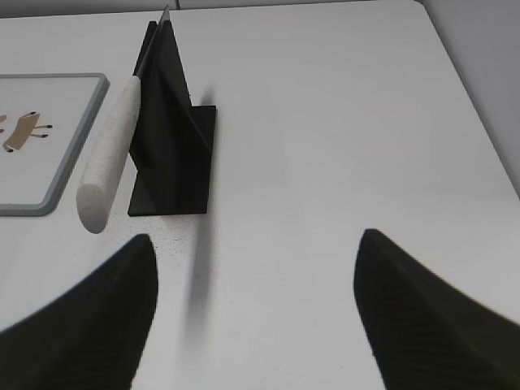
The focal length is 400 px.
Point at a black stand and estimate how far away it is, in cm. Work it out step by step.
Position in the image: (172, 142)
Opposite edges: (167, 214), (178, 52)
Size in pixels = sqrt((178 - 167)**2 + (214 - 52)**2) = 162 px
Actual size ~ 17.2 cm
Depth = focal length * actual size / size in pixels = 400 * 17.2 / 162 = 42.5 cm
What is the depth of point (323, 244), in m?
0.369
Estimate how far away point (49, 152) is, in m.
0.453
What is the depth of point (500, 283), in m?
0.339
